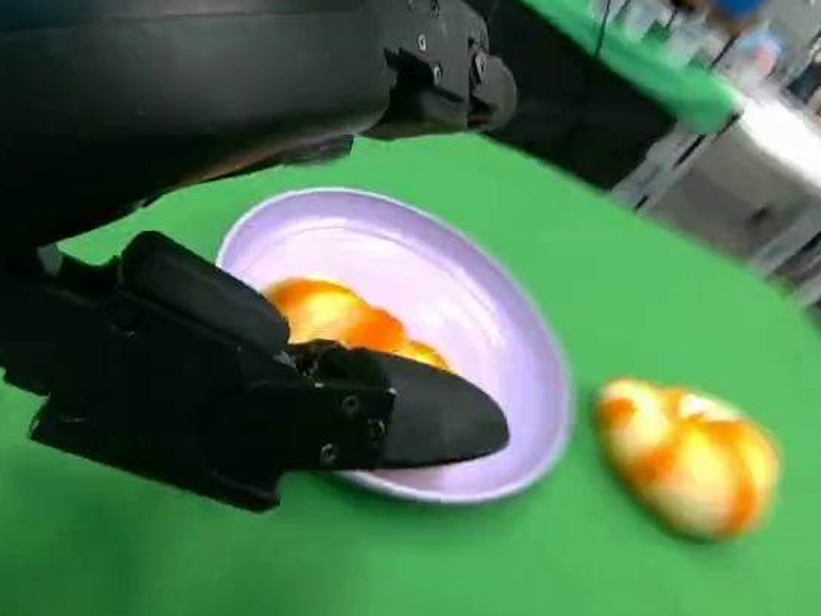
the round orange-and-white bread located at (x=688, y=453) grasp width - 9.6 cm
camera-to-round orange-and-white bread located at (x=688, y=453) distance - 31.6 cm
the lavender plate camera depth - 37.8 cm
